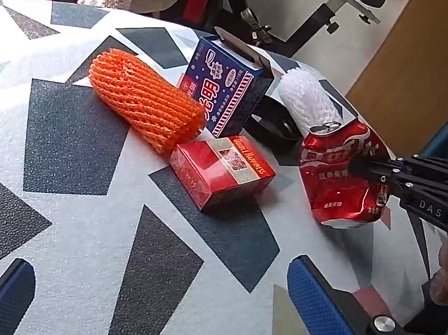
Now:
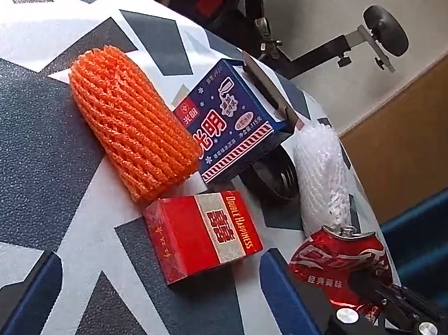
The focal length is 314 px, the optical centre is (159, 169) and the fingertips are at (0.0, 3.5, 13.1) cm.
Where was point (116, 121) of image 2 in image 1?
[131, 96]
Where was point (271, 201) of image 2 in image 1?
[280, 146]
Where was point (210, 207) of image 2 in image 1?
[220, 147]
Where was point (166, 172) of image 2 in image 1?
[177, 122]
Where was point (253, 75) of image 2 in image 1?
[231, 44]
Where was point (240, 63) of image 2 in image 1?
[217, 37]
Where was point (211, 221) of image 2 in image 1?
[224, 156]
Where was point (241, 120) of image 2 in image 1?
[228, 78]
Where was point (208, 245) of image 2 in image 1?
[225, 173]
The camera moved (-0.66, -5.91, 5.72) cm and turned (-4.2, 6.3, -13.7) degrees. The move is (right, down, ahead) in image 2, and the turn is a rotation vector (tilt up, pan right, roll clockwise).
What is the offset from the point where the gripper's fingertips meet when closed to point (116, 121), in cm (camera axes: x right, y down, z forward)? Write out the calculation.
Match in image 1: (131, 96)
Lens distortion: small
With the camera's turn undone = (131, 96) rotated by (4.2, -6.3, 13.7) degrees = (117, 61)
Shift in y = 61 - 121 = -60 px
Pixels from centre = 61 - 169 = -108 px
Depth = (focal length × move down - pixels from centre × move ahead) / shift = (314 × (-5.91) - (-108) × 5.72) / (-60) = (-1855.74 - (-617.76)) / (-60) = -1237.98 / (-60) = 20.6 cm
Right of the camera = (x - centre x) × depth / focal length = (116 - 159) × 20.6 / 314 = -2.8 cm
Down from the camera = (y - centre y) × depth / focal length = (121 - 169) × 20.6 / 314 = -3.1 cm
Offset = (right, down, depth) - fingertips = (-2.8, -3.1, 20.6) - (0.0, 3.5, 13.1) = (-2.8, -6.6, 7.5) cm
Between the fingers? no
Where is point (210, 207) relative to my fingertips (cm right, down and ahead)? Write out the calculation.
Match in image 1: (220, 147)
Lens distortion: small
With the camera's turn undone = (220, 147) rotated by (4.2, -6.3, 13.7) degrees = (191, 135)
Shift in y = 135 - 207 = -72 px
Pixels from centre = 135 - 169 = -34 px
Depth = (focal length × move down - pixels from centre × move ahead) / shift = (314 × (-5.91) - (-34) × 5.72) / (-72) = (-1855.74 - (-194.48)) / (-72) = -1661.26 / (-72) = 23.1 cm
Right of the camera = (x - centre x) × depth / focal length = (210 - 159) × 23.1 / 314 = 3.8 cm
Down from the camera = (y - centre y) × depth / focal length = (207 - 169) × 23.1 / 314 = 2.8 cm
Offset = (right, down, depth) - fingertips = (3.8, 2.8, 23.1) - (0.0, 3.5, 13.1) = (3.8, -0.7, 10.0) cm
Between the fingers? no
